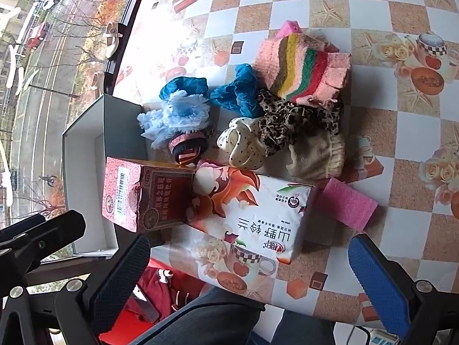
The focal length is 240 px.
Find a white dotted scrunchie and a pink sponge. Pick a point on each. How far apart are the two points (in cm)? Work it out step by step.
White dotted scrunchie: pixel (241, 142), depth: about 28.7 cm
Pink sponge: pixel (348, 205), depth: about 26.9 cm
Gap in the image plane: about 15.0 cm
Depth gap = 28.7 - 26.9 = 1.8 cm
Straight-line distance = sqrt(gap in the image plane^2 + depth gap^2) = sqrt(15.0^2 + 1.8^2) = 15.1 cm
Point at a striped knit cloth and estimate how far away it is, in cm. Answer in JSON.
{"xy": [303, 70], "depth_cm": 27.3}
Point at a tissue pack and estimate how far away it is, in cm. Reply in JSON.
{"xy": [249, 211], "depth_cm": 27.2}
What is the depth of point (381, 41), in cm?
27.1
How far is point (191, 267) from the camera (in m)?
0.374
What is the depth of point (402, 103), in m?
0.260
